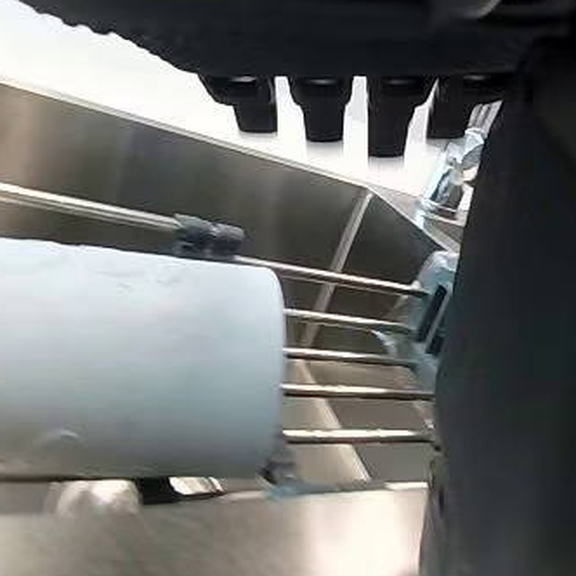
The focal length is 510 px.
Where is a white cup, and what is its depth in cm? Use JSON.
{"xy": [85, 354], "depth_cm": 14.9}
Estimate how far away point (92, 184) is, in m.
0.41
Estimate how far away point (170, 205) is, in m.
0.45
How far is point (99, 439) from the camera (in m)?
0.15
